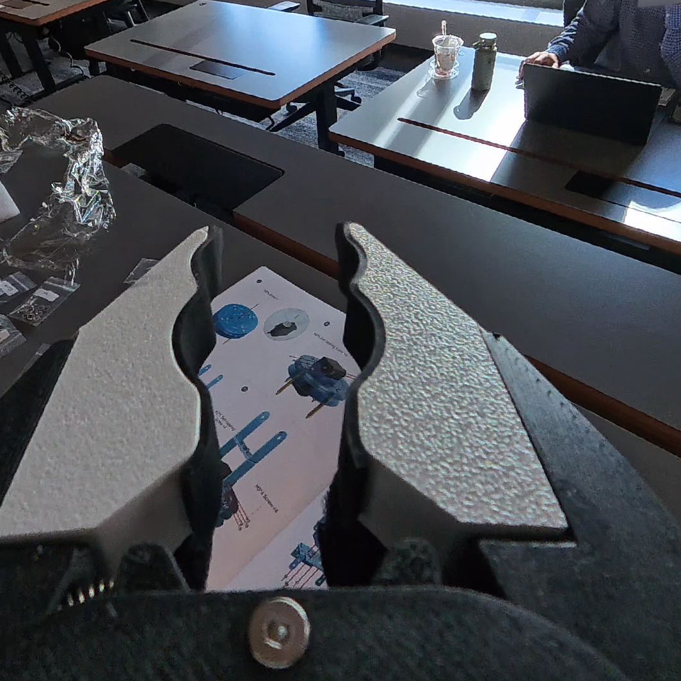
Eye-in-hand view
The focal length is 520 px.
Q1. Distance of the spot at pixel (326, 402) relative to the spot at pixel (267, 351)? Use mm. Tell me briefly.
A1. Just about 73 mm.

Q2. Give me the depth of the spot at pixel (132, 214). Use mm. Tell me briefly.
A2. Roughly 572 mm.

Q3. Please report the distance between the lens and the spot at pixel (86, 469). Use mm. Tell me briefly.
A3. About 70 mm.

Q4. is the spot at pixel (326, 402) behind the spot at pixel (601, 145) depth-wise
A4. no

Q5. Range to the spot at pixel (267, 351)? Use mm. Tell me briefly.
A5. Maybe 430 mm.

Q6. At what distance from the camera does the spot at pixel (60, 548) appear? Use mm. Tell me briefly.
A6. Its depth is about 62 mm.

